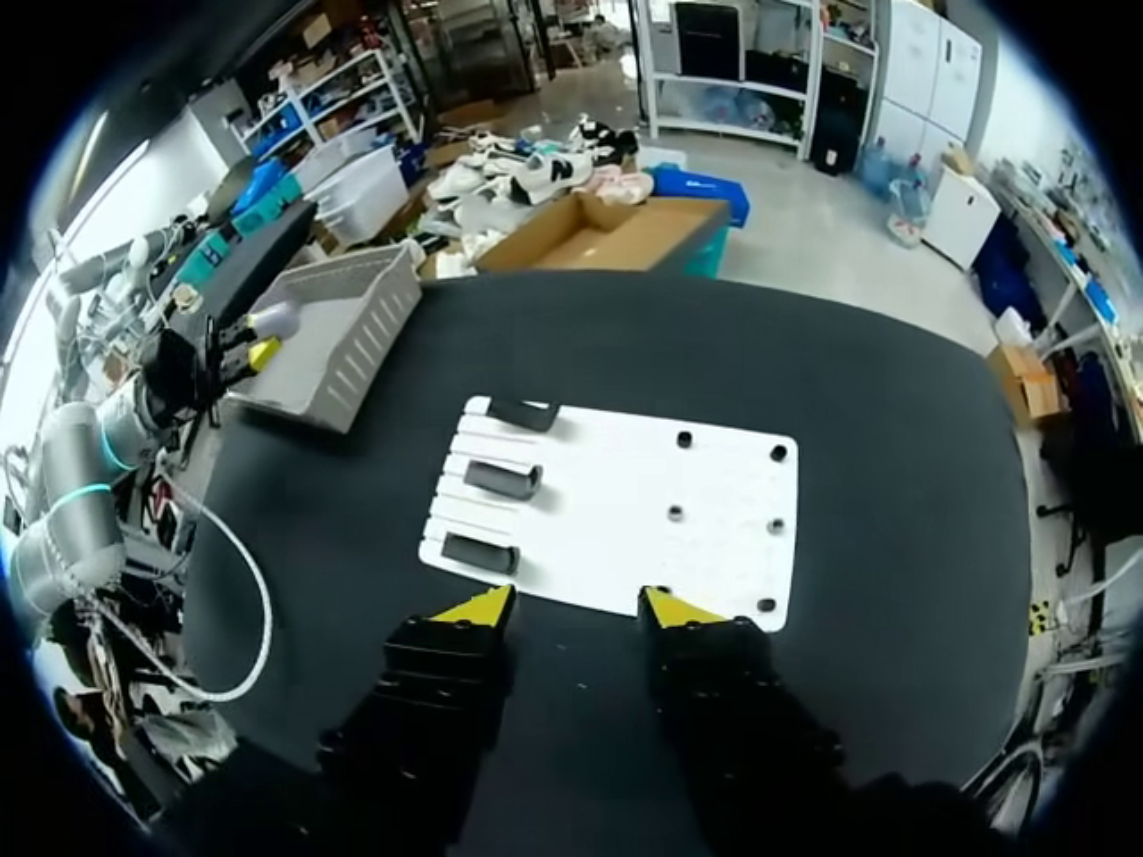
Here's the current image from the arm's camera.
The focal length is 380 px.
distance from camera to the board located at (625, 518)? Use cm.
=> 28.0 cm
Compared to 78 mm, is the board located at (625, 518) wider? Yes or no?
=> yes
